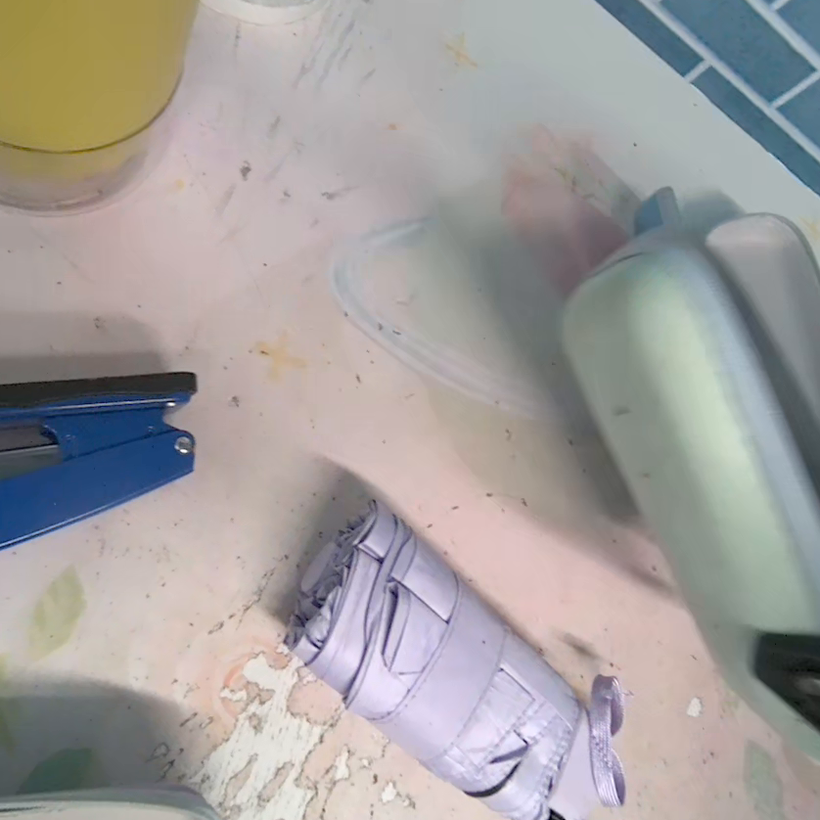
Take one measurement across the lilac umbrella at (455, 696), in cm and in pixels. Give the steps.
Real size ≈ 6.5 cm
Edge pixels: (411, 755), (510, 625)
Size in the image = √((510 - 411)² + (755 - 625)²) = 163 px
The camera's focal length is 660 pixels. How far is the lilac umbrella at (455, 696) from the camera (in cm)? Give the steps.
Distance from the camera = focal length · real size / size in the image = 660 · 6.5 / 163 = 26.3 cm
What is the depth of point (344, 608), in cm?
24.1
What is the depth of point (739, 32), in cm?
45.4
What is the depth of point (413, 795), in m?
0.283
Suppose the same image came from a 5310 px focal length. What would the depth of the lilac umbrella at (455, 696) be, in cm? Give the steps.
Distance from the camera = focal length · real size / size in the image = 5310 · 6.5 / 163 = 211.7 cm
